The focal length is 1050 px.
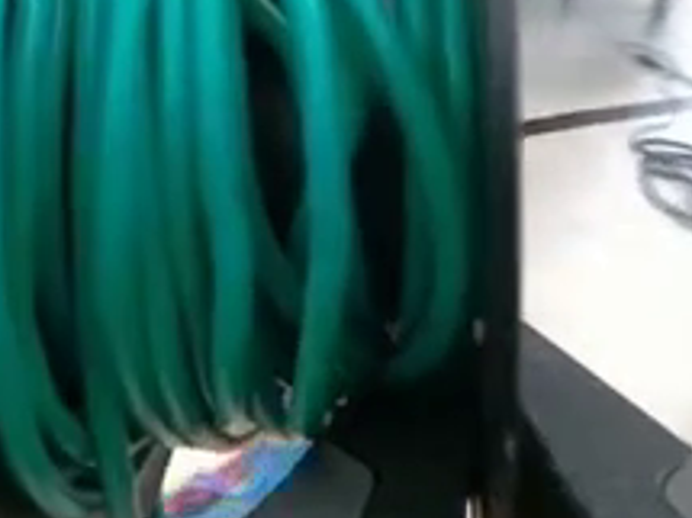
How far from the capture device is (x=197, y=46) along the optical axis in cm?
8.7

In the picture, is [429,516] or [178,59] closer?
[429,516]

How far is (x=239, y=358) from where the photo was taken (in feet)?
0.304

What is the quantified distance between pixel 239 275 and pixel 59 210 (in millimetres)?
17

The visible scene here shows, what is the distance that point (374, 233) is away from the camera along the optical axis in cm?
9.3

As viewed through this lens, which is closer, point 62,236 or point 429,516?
point 429,516

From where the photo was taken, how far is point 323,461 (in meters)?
0.073

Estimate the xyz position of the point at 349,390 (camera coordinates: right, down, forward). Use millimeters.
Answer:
(0, 11, 93)

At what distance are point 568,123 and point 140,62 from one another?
2.790 m

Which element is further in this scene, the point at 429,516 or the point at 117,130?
the point at 117,130

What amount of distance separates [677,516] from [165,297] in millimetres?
47

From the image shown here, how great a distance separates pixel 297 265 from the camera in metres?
0.093

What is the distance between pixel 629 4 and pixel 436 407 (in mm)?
3869

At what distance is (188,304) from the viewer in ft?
0.304

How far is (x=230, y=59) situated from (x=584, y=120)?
9.343 feet

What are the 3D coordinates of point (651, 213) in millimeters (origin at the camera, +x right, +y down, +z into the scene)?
(726, -109, 2456)

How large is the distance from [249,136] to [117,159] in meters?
0.011

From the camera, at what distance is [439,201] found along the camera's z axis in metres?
0.088

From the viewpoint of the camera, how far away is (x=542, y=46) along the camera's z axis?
3192 mm

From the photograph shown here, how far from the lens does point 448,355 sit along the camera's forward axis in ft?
0.290

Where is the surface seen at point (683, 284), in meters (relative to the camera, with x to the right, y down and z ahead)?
(0.725, 0.053, 2.226)
